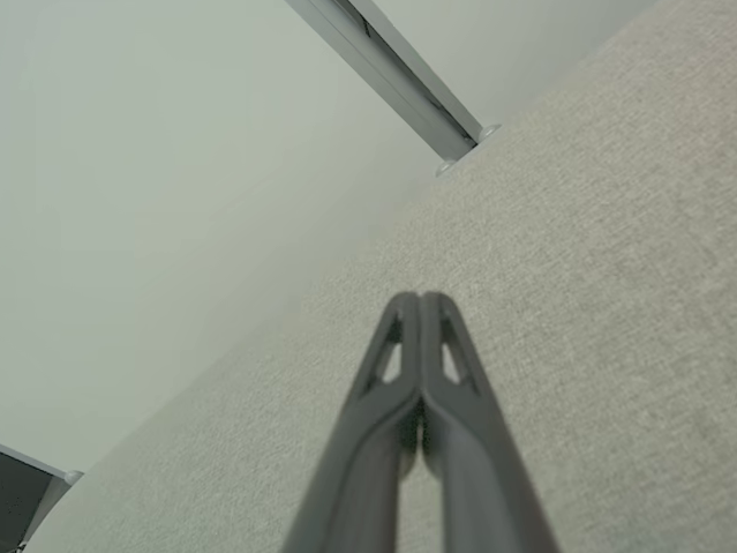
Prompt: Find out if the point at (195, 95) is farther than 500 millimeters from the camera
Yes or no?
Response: yes

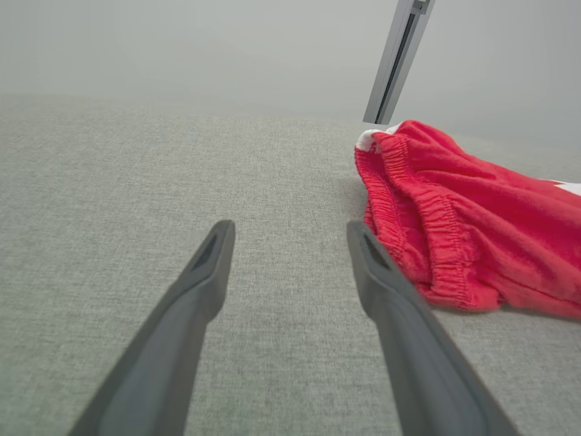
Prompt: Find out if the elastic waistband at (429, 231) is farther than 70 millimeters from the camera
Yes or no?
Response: yes

